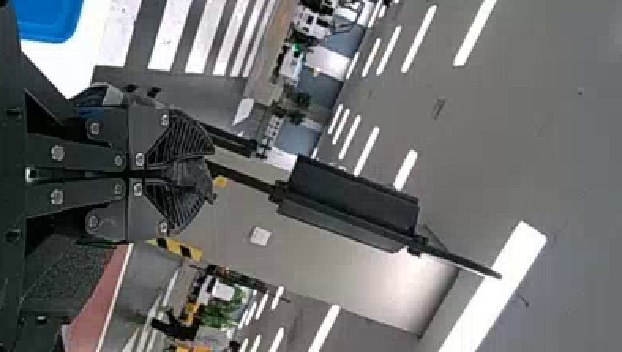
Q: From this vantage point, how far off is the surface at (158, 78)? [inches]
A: 101.0 inches
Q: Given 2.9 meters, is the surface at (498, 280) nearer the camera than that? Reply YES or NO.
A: YES
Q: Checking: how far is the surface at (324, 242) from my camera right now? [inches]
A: 103.8 inches
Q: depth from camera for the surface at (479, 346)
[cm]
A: 224.5 centimeters
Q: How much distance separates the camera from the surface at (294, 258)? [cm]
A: 265.1 centimeters
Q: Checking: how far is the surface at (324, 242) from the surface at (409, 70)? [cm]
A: 448.6 centimeters
